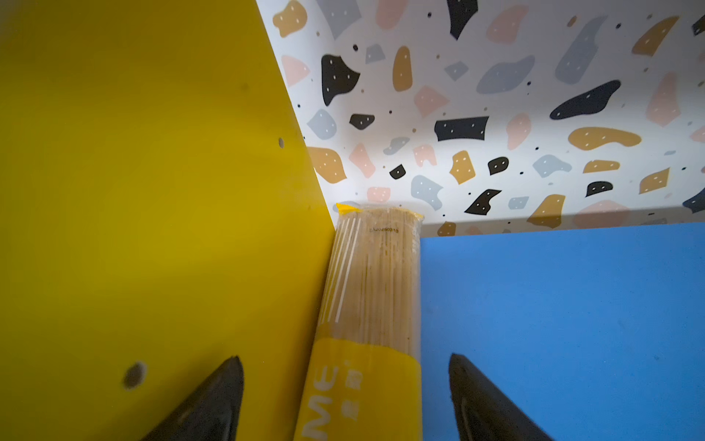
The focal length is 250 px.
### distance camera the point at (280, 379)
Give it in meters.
Approximately 0.143 meters.

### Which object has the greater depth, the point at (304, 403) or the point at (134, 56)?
It's the point at (304, 403).

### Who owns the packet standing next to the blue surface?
Can't tell from the photo

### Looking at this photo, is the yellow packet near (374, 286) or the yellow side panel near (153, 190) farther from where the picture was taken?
The more distant is the yellow packet.

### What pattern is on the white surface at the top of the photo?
It has scattered irregular patches in black, grey, pink and mustard.

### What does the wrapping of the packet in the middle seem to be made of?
Clear plastic

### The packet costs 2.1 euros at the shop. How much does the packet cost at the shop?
2.1 euros

